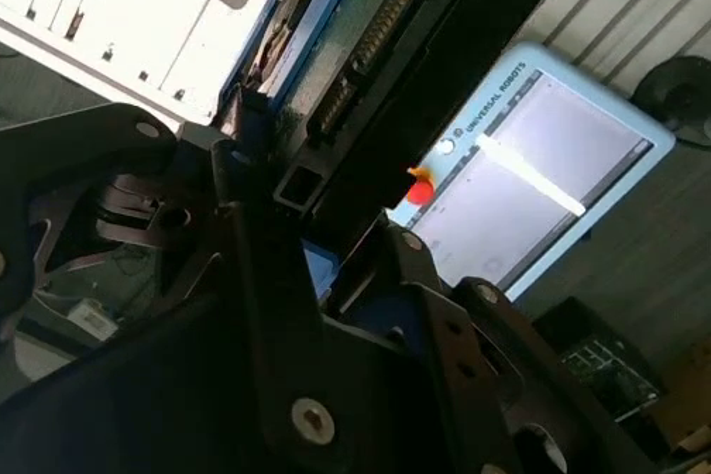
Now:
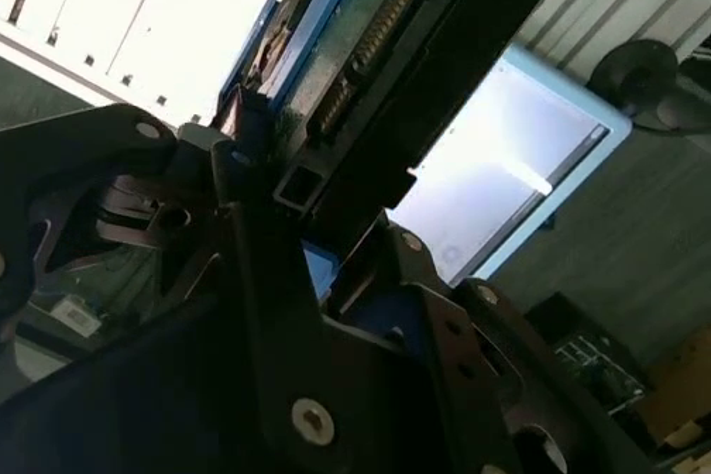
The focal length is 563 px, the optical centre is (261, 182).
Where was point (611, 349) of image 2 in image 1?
[625, 352]
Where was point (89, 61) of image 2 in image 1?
[143, 76]
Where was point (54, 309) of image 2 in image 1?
[71, 313]
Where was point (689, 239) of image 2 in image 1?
[704, 244]
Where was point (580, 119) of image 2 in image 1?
[624, 134]
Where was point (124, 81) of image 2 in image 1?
[177, 95]
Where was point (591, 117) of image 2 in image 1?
[635, 132]
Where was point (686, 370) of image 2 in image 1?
[700, 374]
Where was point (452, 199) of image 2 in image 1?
[495, 211]
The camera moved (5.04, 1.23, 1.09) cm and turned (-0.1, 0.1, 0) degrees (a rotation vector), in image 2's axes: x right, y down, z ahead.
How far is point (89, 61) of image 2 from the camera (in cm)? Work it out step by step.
Same point in image 1: (143, 76)
Lens distortion: small
Corrected for the turn = (143, 76) rotated by (0.1, -0.1, 0) degrees = (142, 75)
Shift in x = 142 − 89 = 53 px
Pixels from centre = 142 − 261 = -119 px
Depth = (focal length × move right − pixels from centre × move ahead) / shift = (563 × 5.04 − (-119) × 1.09) / 53 = (2837.52 − (-129.71)) / 53 = 2967.23 / 53 = 56.0 cm
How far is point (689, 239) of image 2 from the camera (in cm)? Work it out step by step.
Same point in image 1: (704, 244)
Lens distortion: too large to triangulate
Estimated depth ≈ 168.1 cm
